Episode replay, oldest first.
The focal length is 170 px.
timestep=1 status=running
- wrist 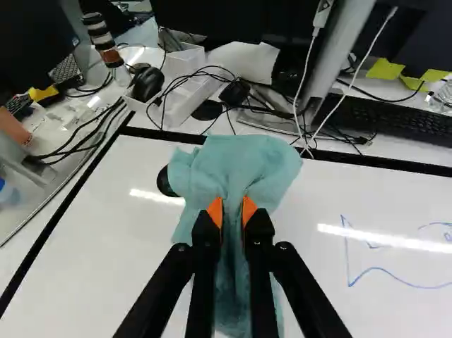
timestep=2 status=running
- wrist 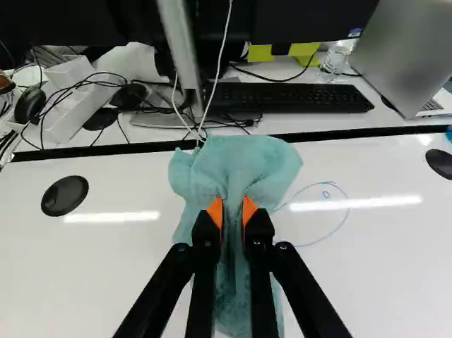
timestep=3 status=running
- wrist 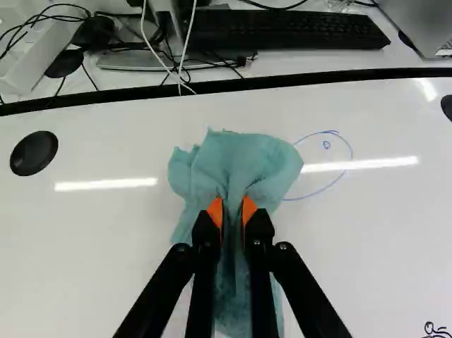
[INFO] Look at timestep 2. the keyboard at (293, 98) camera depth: 0.440 meters.
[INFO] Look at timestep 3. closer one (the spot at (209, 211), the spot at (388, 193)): The spot at (209, 211).
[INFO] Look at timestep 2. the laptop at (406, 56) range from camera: 0.404 meters.
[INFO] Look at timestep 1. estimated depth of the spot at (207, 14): 0.348 meters.
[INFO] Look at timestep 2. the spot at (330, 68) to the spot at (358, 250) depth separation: 0.233 meters.
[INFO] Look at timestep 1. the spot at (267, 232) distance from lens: 0.125 meters.
